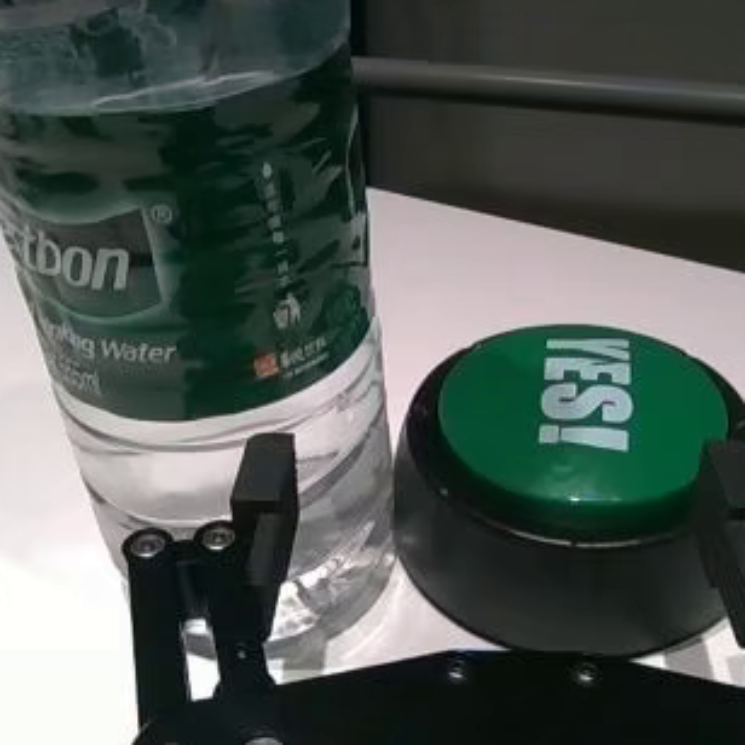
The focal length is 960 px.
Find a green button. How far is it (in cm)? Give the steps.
Position in the image: (581, 422)
Opposite edges: (443, 434), (724, 434)
Span in the image = 724 - 443 = 281 px
Physical span ~ 6.2 cm
Depth = focal length * physical span / span in the image = 960 * 6.2 / 281 = 21.2 cm
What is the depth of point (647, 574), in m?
0.195
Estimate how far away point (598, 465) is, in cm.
20.2
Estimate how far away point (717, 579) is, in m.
0.160
